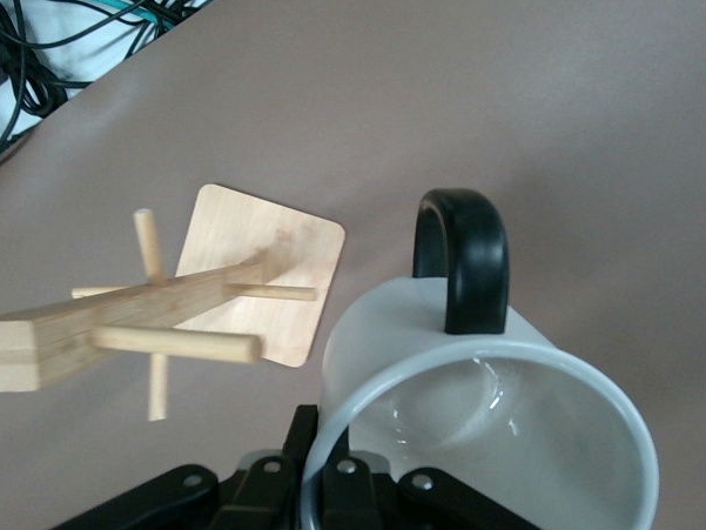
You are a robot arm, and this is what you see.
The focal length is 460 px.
<question>Which is closer to where the photo was taken from, the spot at pixel (251, 141) or the spot at pixel (6, 387)?
A: the spot at pixel (251, 141) B: the spot at pixel (6, 387)</question>
<answer>B: the spot at pixel (6, 387)</answer>
<question>From where this photo was taken, how far away is the spot at pixel (454, 406)?
A: 72 centimetres B: 138 centimetres C: 20 centimetres D: 38 centimetres</question>
<answer>C: 20 centimetres</answer>
<question>Tell me the distance between the camera and the spot at pixel (65, 155).
A: 7 centimetres B: 26 centimetres C: 13 centimetres D: 49 centimetres</question>
<answer>D: 49 centimetres</answer>
